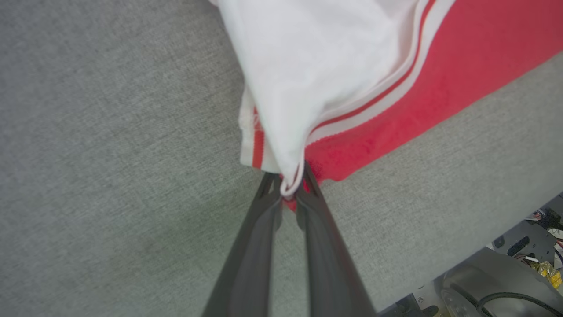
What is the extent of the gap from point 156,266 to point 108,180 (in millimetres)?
48

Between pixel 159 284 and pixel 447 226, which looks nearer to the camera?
pixel 159 284

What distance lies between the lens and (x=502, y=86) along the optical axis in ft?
0.38

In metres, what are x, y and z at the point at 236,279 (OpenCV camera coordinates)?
(-0.011, 0.033, 0.055)

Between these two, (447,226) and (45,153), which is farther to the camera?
(447,226)

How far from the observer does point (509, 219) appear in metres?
0.14

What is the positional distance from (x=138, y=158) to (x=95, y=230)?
0.04 metres

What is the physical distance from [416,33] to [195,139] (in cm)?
11.8

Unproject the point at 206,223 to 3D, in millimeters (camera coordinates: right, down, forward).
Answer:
(-36, 35, 104)

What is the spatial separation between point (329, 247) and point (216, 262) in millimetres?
71

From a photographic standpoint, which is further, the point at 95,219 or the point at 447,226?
the point at 447,226

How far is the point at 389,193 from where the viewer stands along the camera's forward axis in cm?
11.8

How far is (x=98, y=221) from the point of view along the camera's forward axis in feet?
0.32

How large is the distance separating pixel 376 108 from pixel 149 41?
0.11 metres

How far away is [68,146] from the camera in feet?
0.29

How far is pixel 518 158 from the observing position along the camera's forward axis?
0.13 meters

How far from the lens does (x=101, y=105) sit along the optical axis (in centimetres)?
9.0

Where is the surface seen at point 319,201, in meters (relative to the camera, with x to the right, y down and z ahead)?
(0.014, 0.019, 0.079)

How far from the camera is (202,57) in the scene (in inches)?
3.64

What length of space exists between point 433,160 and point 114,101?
16.2 cm

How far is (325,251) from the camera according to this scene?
0.06 metres
